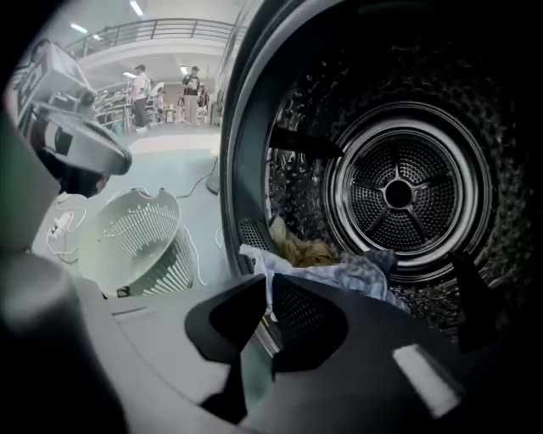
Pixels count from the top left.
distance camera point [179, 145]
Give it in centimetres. 145.1 cm
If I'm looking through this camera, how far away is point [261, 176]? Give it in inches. 10.4 in
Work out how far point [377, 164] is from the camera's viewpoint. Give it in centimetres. 36.6 cm
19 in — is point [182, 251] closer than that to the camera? yep
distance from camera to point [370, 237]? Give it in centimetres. 41.7 cm
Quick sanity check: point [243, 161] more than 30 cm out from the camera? nope
